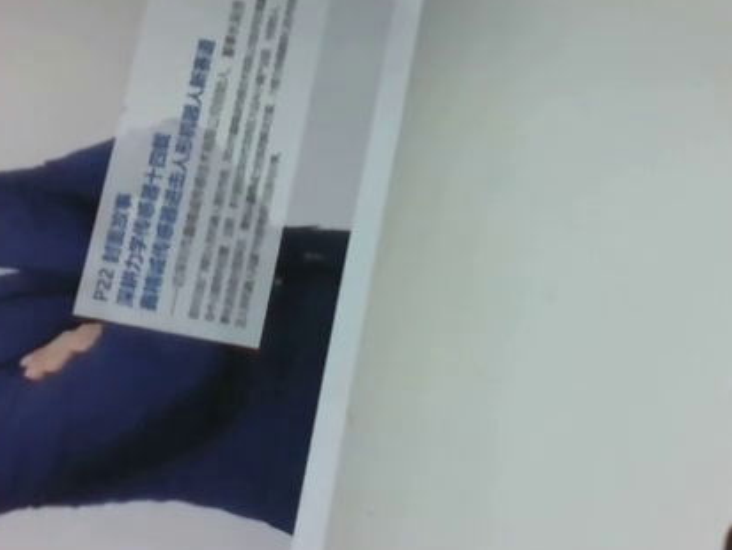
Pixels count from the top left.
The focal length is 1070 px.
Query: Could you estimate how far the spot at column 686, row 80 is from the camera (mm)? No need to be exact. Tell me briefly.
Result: I'd estimate 392 millimetres.
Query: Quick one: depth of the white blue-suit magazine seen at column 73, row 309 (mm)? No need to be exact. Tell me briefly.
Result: Its depth is about 290 millimetres.
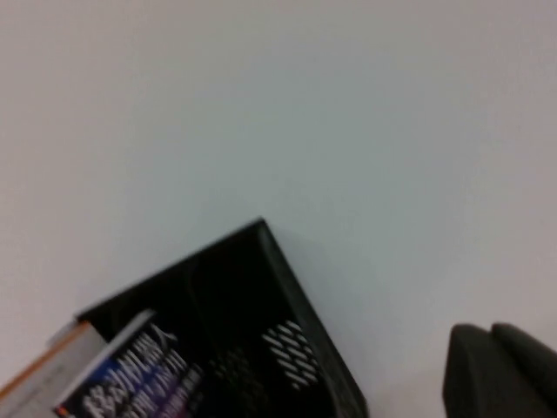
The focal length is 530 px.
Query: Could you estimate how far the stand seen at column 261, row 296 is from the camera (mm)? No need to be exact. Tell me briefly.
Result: I'd estimate 596 millimetres.
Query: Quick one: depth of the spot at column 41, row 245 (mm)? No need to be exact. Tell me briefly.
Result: Its depth is about 620 millimetres.
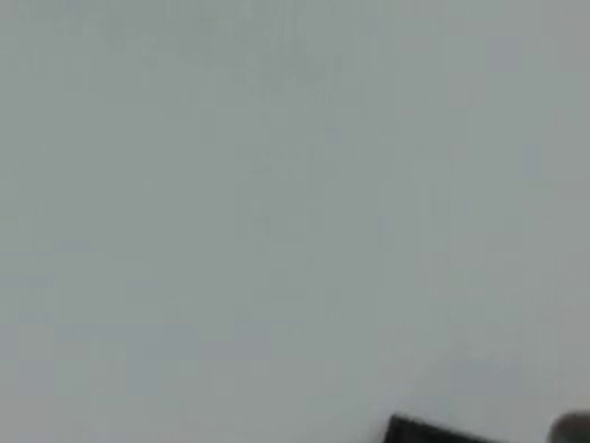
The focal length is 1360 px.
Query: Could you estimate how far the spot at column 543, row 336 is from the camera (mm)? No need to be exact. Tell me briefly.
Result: I'd estimate 678 millimetres.
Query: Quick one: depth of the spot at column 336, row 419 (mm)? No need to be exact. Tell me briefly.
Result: Its depth is about 655 millimetres.
